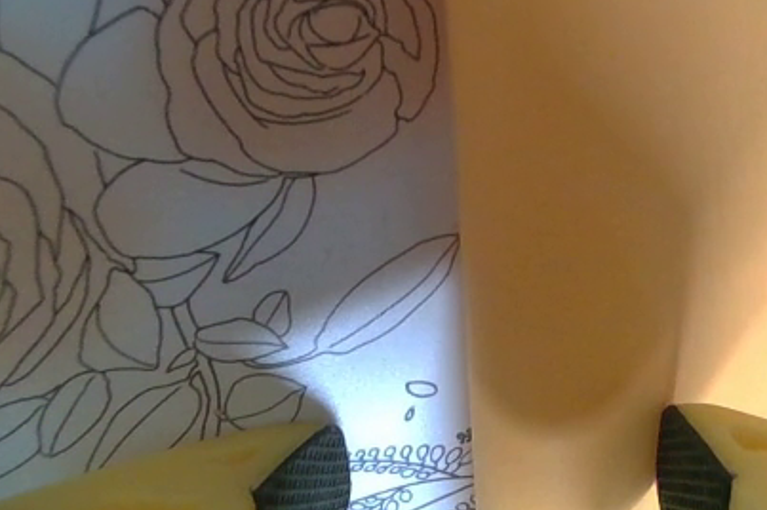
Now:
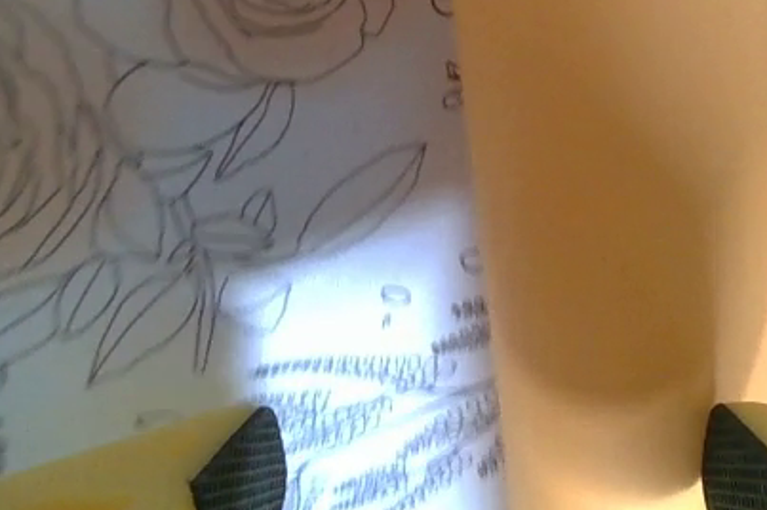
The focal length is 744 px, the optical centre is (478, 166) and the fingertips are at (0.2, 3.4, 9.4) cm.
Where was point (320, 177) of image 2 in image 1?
[343, 273]
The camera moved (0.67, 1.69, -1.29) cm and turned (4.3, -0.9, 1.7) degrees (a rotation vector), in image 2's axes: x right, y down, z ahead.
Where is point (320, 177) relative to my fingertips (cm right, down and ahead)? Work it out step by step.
In image 1: (343, 273)
Lens distortion: small
Without the rotation = (343, 273) rotated by (-4.3, 0.9, -1.7) degrees = (357, 334)
Parallax in y = 334 − 177 = 157 px
Pixels from centre = 334 − 166 = 168 px
Depth = (focal length × move down − pixels from centre × move ahead) / parallax = (744 × 1.69 − 168 × (-1.29)) / 157 = (1257.36 − (-216.72)) / 157 = 1474.08 / 157 = 9.4 cm
Right of the camera = (x − centre x) × depth / focal length = (320 − 478) × 9.4 / 744 = -2.0 cm
Down from the camera = (y − centre y) × depth / focal length = (177 − 166) × 9.4 / 744 = 0.1 cm
Offset = (right, down, depth) − fingertips = (-2.0, 0.1, 9.4) − (0.2, 3.4, 9.4) = (-2.2, -3.3, 0.0) cm
Between the fingers? no
